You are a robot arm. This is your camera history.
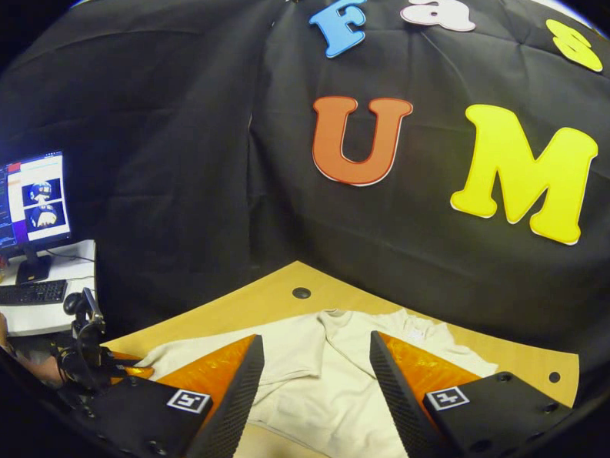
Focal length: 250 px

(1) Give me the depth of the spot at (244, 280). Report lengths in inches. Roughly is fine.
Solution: Maybe 42 inches.
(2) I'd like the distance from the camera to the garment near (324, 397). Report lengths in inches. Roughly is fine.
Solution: About 14 inches.
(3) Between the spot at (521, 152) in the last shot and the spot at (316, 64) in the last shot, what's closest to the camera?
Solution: Pretty sure it's the spot at (521, 152) in the last shot.
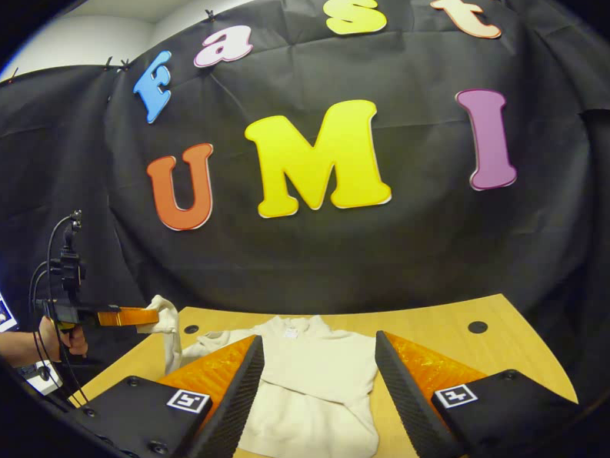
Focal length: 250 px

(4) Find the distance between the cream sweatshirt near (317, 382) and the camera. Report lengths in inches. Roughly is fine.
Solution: 16 inches from the camera.
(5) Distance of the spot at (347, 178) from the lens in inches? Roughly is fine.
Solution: That's 24 inches.
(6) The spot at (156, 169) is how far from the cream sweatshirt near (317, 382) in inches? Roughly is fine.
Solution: I get 35 inches.
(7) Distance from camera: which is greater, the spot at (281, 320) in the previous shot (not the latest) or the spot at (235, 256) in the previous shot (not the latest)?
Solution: The spot at (235, 256) in the previous shot (not the latest), by depth.
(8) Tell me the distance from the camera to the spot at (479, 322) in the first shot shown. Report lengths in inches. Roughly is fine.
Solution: 20 inches, roughly.
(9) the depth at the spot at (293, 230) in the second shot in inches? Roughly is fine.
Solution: Roughly 27 inches from the viewpoint.
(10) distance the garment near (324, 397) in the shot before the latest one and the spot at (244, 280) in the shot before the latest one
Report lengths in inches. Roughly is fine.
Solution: The distance is about 31 inches.
